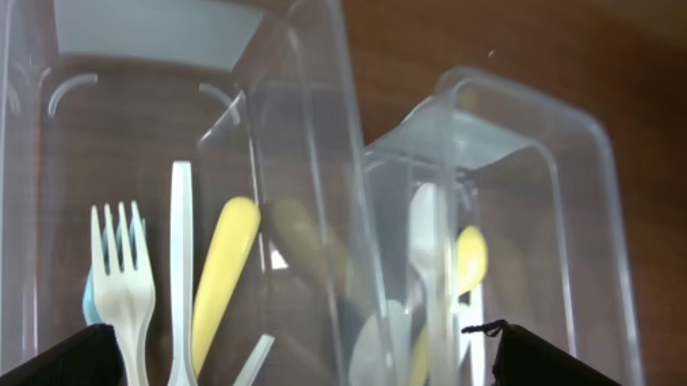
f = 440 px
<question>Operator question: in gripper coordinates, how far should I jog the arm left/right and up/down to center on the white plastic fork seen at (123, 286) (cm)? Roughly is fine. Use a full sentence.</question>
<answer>It's 9 centimeters to the left and 6 centimeters down in the gripper's frame.</answer>
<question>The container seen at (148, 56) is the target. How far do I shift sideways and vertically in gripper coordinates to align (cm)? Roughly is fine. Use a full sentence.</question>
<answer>The gripper should go 9 centimeters to the left and 3 centimeters up.</answer>
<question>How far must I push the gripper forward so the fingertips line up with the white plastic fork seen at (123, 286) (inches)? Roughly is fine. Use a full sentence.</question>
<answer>Along the gripper's pointing direction, the white plastic fork seen at (123, 286) lies ahead of the fingertips by 4 inches.</answer>
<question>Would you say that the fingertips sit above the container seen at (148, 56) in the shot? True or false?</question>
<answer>False.</answer>
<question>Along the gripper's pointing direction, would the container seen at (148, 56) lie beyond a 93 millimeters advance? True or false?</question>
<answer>true</answer>
